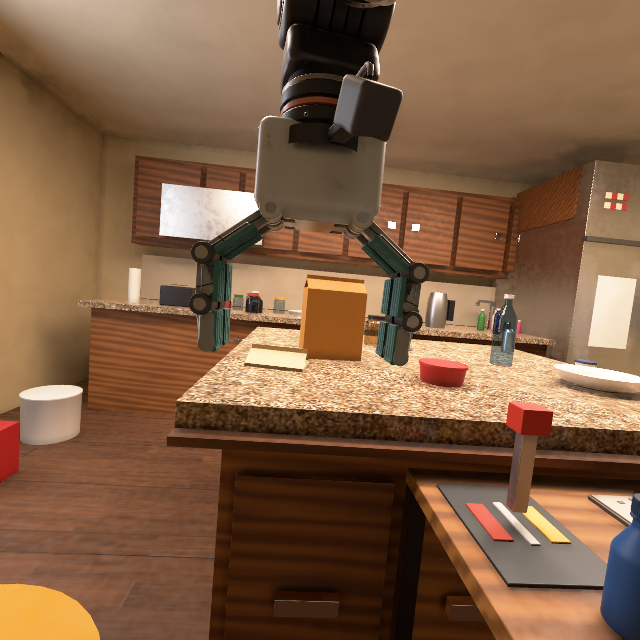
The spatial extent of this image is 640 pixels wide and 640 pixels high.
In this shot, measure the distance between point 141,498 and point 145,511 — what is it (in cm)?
12.7

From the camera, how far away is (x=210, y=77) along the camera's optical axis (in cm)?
263.4

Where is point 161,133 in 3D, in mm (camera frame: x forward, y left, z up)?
(3729, 1683, 1981)

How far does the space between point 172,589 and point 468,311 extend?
3.893 metres

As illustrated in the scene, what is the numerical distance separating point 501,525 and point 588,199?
11.126 feet

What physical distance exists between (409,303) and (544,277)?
12.582 feet

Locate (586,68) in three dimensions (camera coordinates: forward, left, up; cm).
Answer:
(218.3, -165.7, 156.4)

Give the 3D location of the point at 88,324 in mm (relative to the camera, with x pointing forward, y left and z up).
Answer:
(3930, 2591, -50)

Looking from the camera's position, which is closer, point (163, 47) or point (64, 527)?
point (64, 527)

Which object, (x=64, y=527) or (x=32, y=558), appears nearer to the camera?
(x=32, y=558)

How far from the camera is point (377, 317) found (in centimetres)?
170.7

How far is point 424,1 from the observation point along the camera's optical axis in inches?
70.92

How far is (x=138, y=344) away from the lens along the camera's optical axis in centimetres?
305.8

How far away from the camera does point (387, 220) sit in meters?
3.785

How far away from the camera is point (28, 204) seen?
2.932m

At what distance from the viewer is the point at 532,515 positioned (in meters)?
0.586

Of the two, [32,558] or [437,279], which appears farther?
[437,279]

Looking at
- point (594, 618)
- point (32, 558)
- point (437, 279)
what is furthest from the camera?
point (437, 279)

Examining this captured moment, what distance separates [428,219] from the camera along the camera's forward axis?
381.3cm

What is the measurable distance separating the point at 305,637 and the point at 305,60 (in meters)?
1.084

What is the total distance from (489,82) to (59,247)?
3.883 m

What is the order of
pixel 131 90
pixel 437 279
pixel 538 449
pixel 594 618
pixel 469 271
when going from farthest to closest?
pixel 437 279
pixel 469 271
pixel 131 90
pixel 538 449
pixel 594 618

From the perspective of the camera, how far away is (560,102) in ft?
8.389
